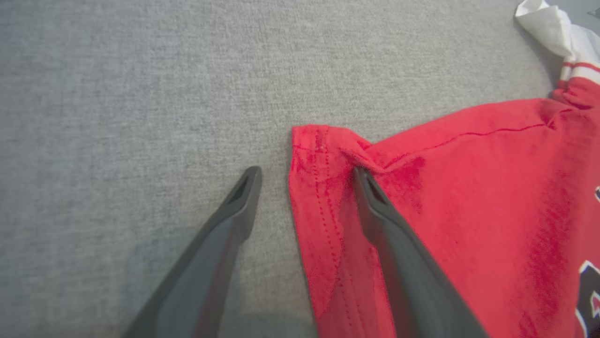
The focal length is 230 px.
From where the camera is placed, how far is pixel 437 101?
134 mm

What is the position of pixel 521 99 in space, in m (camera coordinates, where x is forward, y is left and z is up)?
(0.155, -0.156, 0.044)

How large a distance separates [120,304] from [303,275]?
6.3 centimetres

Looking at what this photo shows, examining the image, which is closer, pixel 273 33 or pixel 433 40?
pixel 273 33

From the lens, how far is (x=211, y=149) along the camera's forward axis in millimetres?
93

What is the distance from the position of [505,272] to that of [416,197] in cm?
6.1

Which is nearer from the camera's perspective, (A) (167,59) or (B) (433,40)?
(A) (167,59)

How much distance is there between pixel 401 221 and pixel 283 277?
0.048 m

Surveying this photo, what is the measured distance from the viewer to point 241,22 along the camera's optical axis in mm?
117

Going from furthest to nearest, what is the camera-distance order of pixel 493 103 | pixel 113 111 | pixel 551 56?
pixel 551 56, pixel 493 103, pixel 113 111

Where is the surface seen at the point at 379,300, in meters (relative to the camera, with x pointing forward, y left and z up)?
(0.090, -0.032, -0.055)

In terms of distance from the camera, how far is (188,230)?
82 millimetres

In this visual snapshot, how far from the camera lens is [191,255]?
0.210ft

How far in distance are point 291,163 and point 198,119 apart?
0.143 feet

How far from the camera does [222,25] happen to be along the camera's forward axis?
0.371 ft

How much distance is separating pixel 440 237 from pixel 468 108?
0.085 metres

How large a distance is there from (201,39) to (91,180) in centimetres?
7.6

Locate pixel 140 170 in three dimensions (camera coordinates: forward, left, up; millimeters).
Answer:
(84, 60, -3)

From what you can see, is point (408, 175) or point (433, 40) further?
point (433, 40)

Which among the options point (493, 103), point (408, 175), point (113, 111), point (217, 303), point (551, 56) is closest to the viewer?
point (217, 303)

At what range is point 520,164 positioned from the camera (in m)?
0.135

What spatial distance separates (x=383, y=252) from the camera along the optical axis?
7.3cm

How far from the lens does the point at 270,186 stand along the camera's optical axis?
95mm
